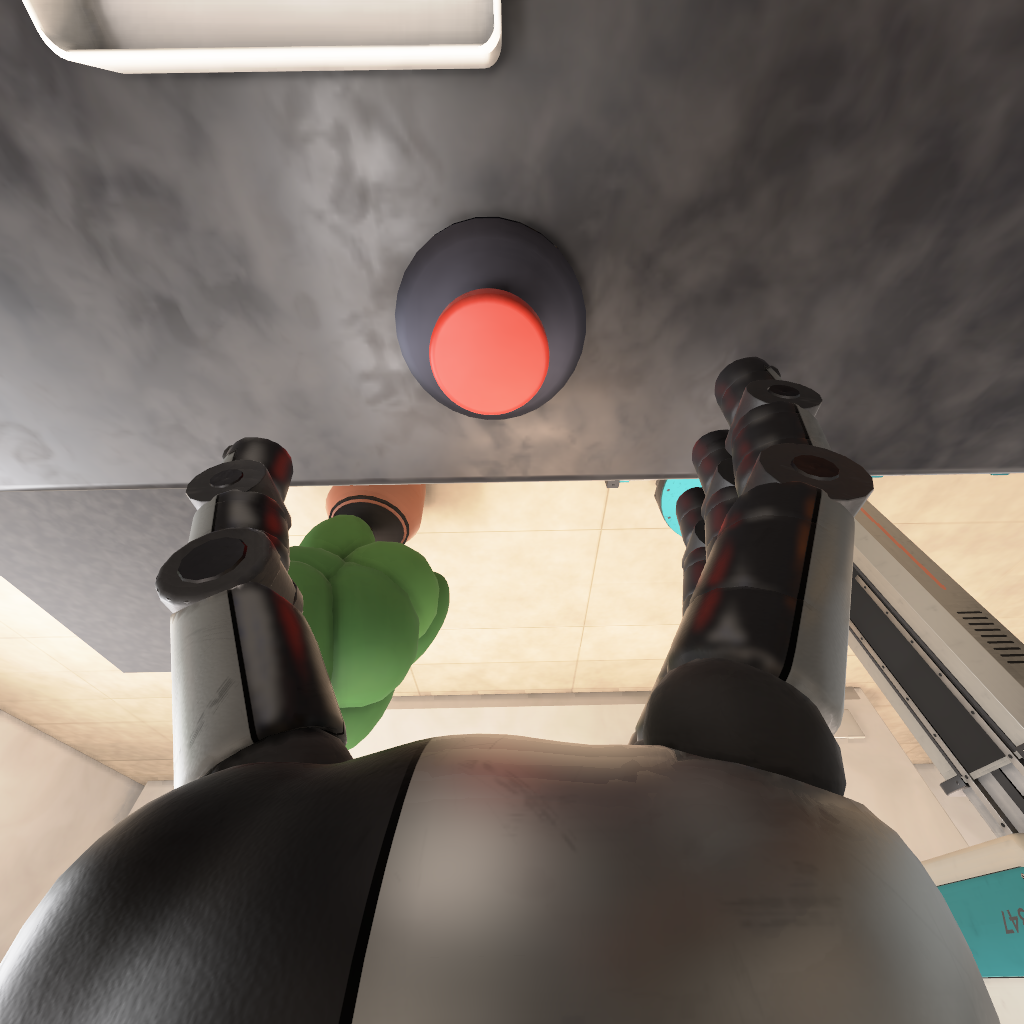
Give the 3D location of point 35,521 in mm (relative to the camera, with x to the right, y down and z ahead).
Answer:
(-1719, 34, 1460)

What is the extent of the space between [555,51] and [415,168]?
3.19 inches

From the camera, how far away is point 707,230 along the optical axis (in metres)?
0.230

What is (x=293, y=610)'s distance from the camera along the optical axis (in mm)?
82

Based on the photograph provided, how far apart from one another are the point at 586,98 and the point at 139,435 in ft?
1.204

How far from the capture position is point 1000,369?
28.5cm

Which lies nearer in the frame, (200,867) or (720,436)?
(200,867)

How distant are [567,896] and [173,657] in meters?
0.079

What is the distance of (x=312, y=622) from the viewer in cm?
69.8

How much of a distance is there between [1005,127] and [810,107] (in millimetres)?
103

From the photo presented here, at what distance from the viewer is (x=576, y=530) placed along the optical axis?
1.548 meters

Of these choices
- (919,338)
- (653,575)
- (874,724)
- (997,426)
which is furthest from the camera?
(874,724)

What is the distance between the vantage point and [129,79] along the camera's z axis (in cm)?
18.8

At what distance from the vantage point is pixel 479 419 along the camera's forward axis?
304 millimetres

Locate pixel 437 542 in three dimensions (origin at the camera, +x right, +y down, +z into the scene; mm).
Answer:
(-290, 119, 1578)

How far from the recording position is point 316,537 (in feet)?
3.320

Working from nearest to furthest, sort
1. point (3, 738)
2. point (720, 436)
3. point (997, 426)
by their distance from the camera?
point (720, 436)
point (997, 426)
point (3, 738)

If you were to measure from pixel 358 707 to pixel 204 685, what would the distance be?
83.3cm

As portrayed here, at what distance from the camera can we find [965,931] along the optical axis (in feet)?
1.510

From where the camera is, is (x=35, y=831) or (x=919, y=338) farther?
(x=35, y=831)

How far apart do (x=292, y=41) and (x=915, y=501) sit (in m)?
2.047

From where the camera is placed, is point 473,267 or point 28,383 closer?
point 473,267

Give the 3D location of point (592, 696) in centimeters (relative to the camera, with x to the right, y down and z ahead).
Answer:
(47.4, 108.7, 238.4)
